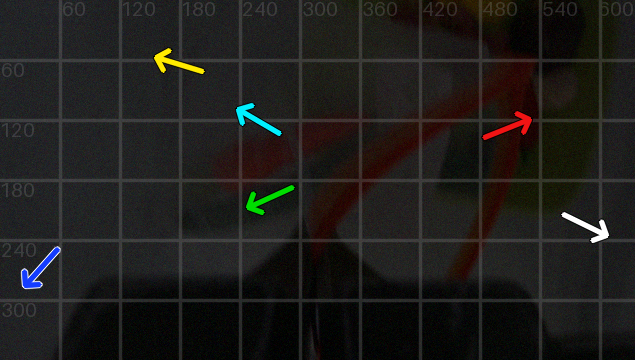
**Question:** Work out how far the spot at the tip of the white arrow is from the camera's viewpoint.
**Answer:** ~0.501 m

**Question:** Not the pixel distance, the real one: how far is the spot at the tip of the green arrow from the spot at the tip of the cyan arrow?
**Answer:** ~0.102 m

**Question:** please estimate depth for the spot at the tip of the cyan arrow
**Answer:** ~0.328 m

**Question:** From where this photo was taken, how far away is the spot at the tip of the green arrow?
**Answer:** ~0.339 m

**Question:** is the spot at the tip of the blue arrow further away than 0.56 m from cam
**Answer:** Nope

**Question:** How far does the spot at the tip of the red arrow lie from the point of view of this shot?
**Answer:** ~0.404 m

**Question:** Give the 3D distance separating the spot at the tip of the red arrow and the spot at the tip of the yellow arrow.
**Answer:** ~0.436 m

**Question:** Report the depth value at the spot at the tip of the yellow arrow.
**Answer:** ~0.308 m

